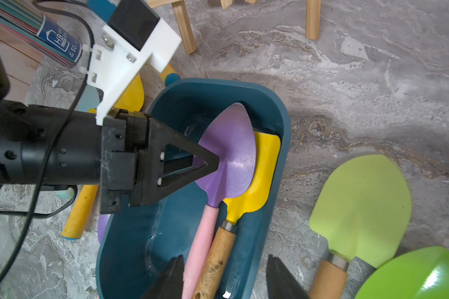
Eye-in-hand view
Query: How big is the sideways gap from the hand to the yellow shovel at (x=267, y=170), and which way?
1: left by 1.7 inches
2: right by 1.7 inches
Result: 2: right by 1.7 inches
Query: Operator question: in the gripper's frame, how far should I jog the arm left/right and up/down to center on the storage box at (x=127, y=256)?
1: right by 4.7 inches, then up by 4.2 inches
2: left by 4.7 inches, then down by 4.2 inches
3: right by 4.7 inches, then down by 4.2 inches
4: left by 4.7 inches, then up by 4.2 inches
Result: 2: left by 4.7 inches, then down by 4.2 inches
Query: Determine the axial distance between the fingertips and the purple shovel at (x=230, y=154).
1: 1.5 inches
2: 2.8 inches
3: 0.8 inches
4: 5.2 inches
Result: 4: 5.2 inches
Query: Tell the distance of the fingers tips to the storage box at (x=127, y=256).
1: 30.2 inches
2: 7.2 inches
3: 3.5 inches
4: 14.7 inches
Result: 2: 7.2 inches
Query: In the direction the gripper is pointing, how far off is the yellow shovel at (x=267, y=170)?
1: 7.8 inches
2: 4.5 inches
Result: 2: 4.5 inches
